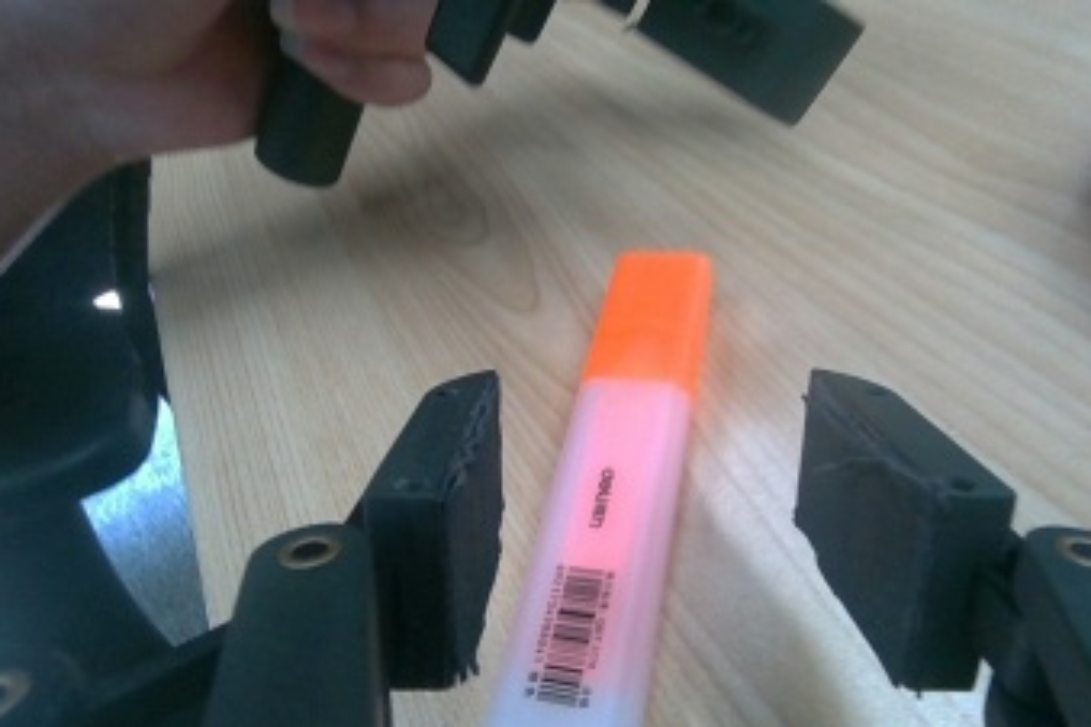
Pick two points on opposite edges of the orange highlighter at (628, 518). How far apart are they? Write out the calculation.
True span ≈ 2.3 cm
Endpoints: (549, 505), (673, 526)
Span in pixels = √((673 - 549)² + (526 - 505)²) = 126 px
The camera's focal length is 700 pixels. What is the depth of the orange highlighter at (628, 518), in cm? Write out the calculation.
Depth = focal length · true span / span in pixels = 700 · 2.3 / 126 = 12.8 cm
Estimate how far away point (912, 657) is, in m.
0.074
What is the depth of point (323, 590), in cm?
6.2
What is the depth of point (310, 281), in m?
0.217
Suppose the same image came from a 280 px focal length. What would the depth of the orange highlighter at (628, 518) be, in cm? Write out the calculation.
Depth = focal length · true span / span in pixels = 280 · 2.3 / 126 = 5.1 cm
